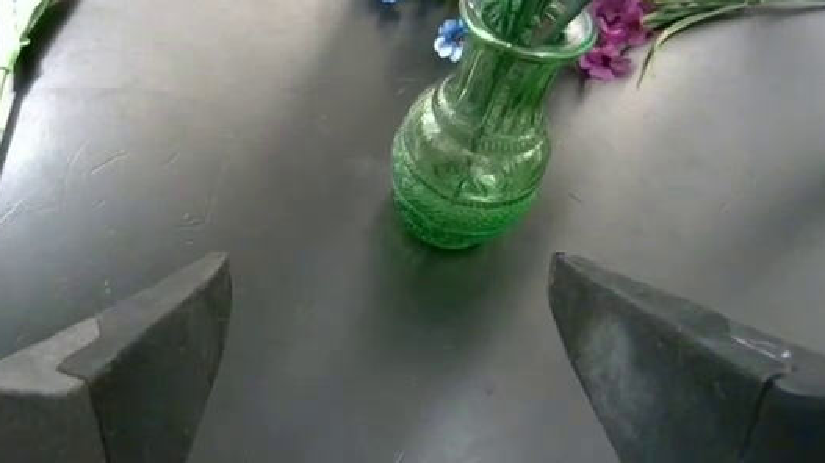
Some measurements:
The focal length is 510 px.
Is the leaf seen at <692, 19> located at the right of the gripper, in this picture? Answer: Yes.
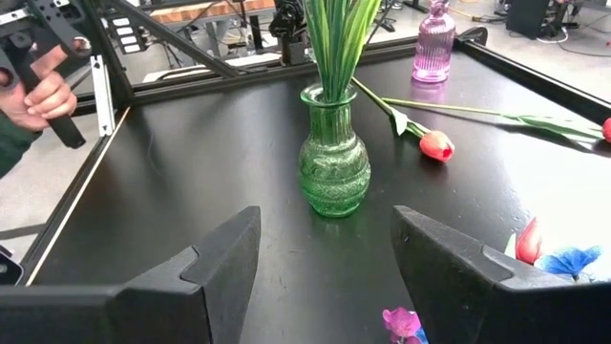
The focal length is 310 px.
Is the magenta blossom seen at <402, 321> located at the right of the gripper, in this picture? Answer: Yes.
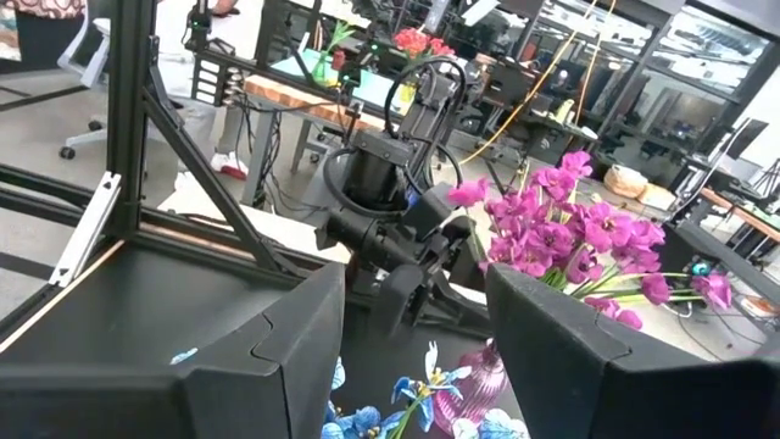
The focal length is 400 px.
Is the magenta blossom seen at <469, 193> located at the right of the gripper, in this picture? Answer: Yes.
